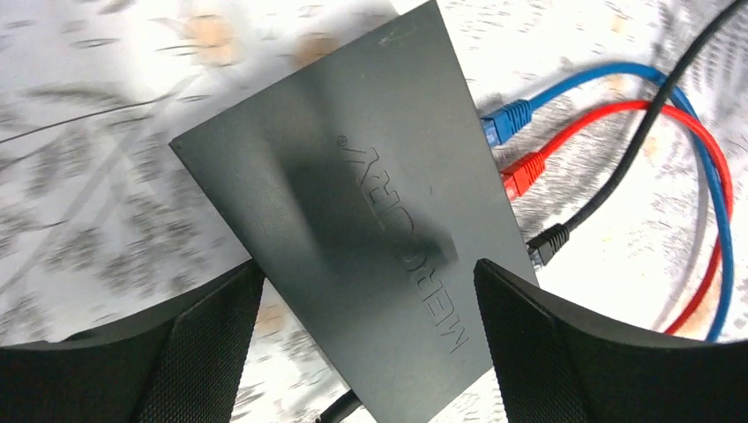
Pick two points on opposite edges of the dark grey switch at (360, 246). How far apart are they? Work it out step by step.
Actual size ≈ 9.7 cm
Opposite edges: (278, 292), (496, 171)
Apparent size = √((496 − 278)² + (292 − 171)²) = 249 px
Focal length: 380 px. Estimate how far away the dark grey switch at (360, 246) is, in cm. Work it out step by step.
Distance = focal length × actual size / apparent size = 380 × 9.7 / 249 = 14.8 cm
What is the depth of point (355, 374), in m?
0.15
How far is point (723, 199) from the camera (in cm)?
26.3
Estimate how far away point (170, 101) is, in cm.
12.7
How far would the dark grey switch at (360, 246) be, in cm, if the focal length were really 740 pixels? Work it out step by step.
Distance = focal length × actual size / apparent size = 740 × 9.7 / 249 = 28.8 cm
